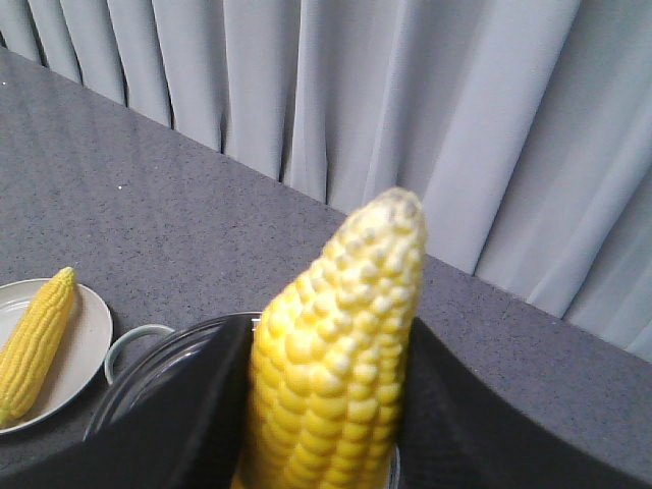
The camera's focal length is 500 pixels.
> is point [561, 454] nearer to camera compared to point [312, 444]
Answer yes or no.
yes
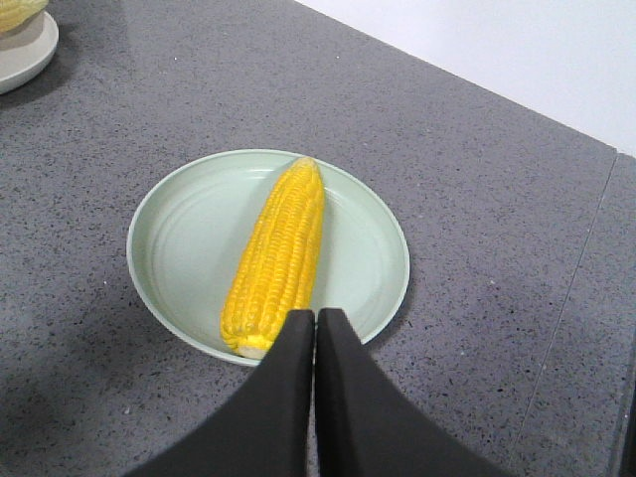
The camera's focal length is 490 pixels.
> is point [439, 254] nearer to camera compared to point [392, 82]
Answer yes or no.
yes
